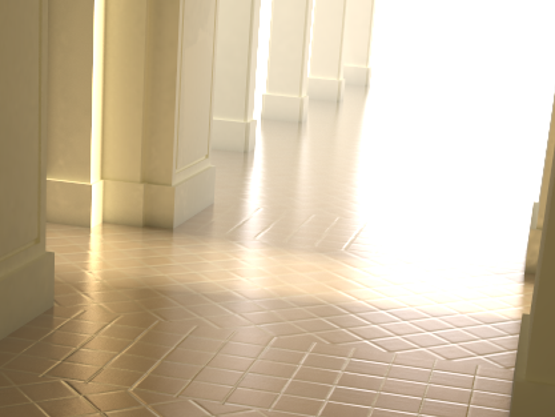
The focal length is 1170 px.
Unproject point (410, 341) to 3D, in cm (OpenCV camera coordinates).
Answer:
(100, 100, 869)

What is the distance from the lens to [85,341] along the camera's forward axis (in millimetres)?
8149

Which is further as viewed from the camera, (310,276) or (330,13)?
(330,13)

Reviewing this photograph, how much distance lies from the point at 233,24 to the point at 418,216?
478 centimetres

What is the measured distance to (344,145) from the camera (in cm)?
1829

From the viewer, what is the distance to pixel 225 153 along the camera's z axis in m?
16.7

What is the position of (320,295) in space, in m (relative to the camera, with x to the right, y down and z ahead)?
(0.36, 0.73, 9.79)

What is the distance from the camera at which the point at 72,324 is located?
27.9ft

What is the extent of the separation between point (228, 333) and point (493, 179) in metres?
8.51

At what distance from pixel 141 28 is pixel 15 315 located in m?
4.08

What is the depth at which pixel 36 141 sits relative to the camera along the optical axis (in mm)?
8471

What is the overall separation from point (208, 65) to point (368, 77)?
15674 millimetres

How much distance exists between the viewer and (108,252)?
35.0 ft

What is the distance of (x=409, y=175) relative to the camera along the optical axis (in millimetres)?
16081

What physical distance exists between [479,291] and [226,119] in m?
7.37

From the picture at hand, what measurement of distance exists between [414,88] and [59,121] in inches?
699

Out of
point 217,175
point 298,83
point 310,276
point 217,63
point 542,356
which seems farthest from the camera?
point 298,83

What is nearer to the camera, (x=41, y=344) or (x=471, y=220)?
(x=41, y=344)

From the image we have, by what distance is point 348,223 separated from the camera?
41.7 ft

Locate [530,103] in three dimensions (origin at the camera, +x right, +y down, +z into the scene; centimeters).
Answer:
(577, -236, 2699)

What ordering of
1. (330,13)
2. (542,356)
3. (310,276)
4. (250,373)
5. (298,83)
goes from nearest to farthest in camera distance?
(542,356), (250,373), (310,276), (298,83), (330,13)

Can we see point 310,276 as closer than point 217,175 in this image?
Yes

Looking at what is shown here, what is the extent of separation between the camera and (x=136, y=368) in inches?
302
